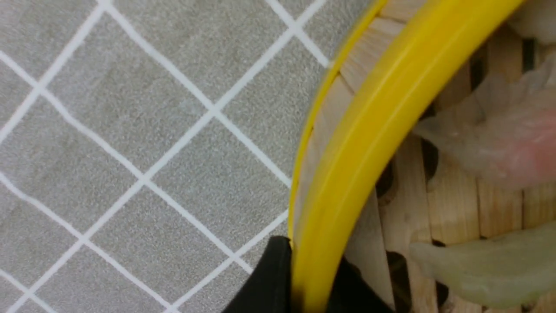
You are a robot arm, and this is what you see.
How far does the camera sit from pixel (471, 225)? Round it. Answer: Approx. 12 centimeters.
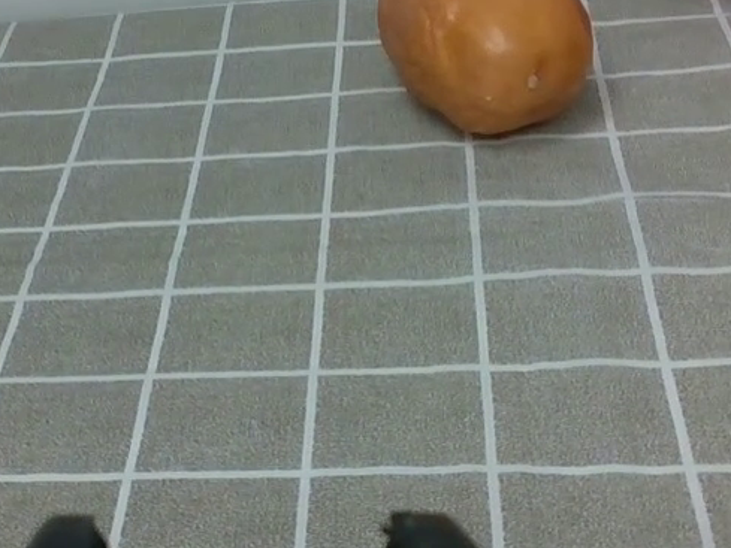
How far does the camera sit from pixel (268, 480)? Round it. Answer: Approx. 34 centimeters.
